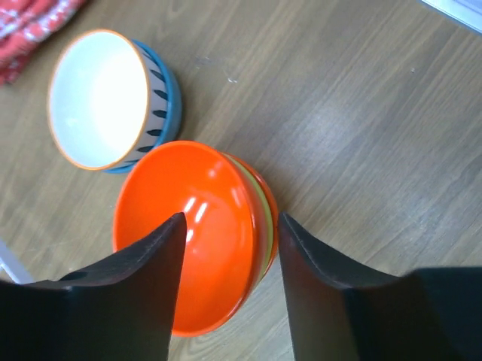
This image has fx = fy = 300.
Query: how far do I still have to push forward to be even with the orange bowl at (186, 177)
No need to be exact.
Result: Approximately 5 cm.
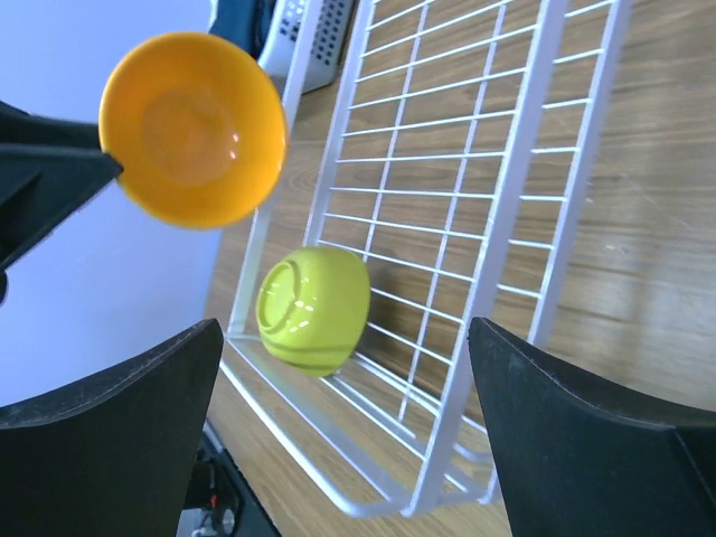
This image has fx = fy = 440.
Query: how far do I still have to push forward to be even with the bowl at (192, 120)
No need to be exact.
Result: Approximately 17 cm.
